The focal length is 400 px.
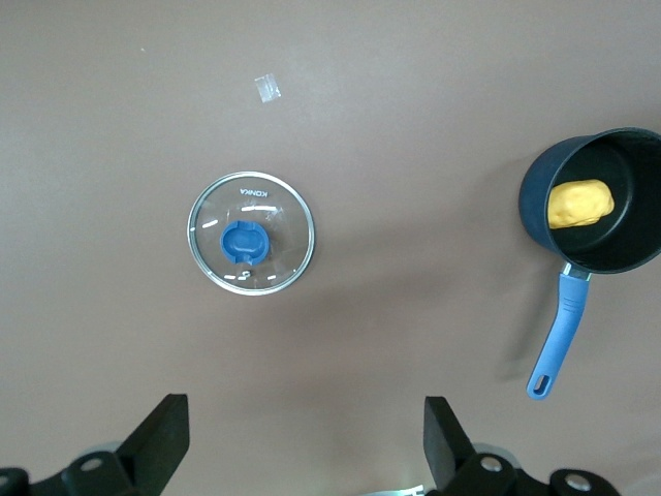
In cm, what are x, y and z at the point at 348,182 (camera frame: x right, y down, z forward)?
(2.0, -9.3, 53.3)

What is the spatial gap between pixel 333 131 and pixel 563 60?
11.93 inches

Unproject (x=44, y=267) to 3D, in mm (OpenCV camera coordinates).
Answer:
(-405, 20, 556)

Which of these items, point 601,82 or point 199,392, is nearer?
point 601,82

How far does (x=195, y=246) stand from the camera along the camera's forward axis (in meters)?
0.549

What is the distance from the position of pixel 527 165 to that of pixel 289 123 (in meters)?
0.319

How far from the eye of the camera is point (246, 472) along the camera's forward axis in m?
0.640

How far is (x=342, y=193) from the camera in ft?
1.761

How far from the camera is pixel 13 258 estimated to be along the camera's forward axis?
0.553 meters

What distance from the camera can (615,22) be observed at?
49.0 cm

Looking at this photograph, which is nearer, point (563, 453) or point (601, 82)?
point (601, 82)

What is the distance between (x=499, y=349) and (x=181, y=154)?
20.79 inches

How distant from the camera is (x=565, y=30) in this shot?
1.613 feet

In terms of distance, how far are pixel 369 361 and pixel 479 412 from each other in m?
0.197

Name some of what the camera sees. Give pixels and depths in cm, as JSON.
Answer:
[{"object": "pot", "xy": [620, 243], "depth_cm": 52.2}, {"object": "potato", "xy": [580, 203], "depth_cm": 49.6}]

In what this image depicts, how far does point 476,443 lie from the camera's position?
632 millimetres

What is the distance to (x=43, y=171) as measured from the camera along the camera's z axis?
52.5cm
